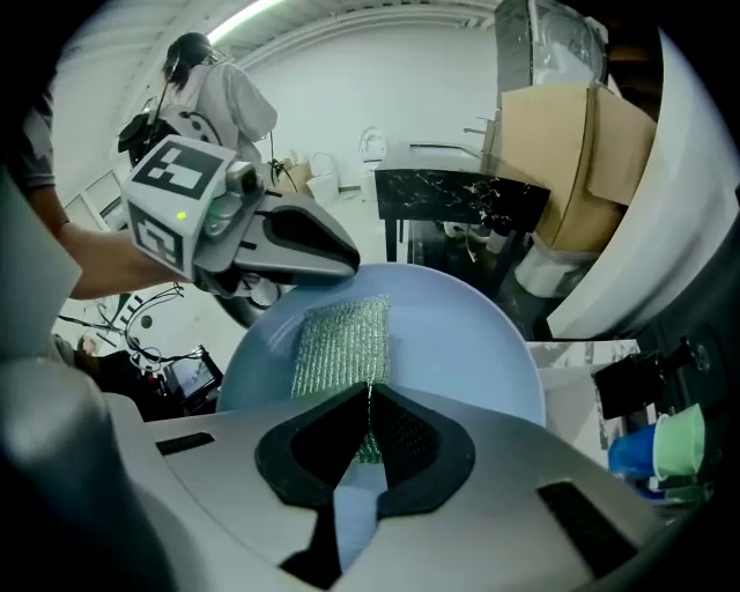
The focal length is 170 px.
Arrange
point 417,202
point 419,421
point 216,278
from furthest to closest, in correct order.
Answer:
point 417,202 > point 216,278 > point 419,421

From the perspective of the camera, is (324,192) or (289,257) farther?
(324,192)

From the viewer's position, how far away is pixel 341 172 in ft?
7.87

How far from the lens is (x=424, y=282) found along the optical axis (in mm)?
161

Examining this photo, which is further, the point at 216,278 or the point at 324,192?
the point at 324,192

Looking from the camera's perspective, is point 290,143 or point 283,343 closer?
point 283,343

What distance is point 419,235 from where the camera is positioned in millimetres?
1038

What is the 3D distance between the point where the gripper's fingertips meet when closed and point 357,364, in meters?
0.03

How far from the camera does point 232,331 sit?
108.5cm

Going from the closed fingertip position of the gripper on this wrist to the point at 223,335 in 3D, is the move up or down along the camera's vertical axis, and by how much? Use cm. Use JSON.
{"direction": "down", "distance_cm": 23.9}

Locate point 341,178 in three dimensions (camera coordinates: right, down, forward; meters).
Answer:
(-0.486, -1.910, 2.475)

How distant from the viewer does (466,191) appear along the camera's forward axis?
1.278ft

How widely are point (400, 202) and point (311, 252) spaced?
0.41 meters

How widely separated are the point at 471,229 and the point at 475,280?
0.40m

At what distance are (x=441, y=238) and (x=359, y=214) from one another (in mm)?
1379

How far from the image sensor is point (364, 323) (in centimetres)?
15.5

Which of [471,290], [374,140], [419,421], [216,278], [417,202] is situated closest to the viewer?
[419,421]

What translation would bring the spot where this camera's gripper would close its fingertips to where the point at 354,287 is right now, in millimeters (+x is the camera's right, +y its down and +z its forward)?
(-11, -63, 70)

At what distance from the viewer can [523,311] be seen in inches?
27.49

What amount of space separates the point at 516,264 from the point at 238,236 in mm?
1250

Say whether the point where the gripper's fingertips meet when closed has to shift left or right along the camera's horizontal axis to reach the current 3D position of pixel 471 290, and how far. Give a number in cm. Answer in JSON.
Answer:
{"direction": "right", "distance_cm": 9.6}

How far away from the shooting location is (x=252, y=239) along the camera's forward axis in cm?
11.8

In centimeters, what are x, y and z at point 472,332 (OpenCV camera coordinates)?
(9.0, 3.2, 14.2)

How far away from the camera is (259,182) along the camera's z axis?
0.394 ft

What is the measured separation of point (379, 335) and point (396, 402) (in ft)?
0.24

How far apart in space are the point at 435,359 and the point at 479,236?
1144 millimetres

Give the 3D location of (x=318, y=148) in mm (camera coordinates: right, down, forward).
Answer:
(-807, -2252, 2111)
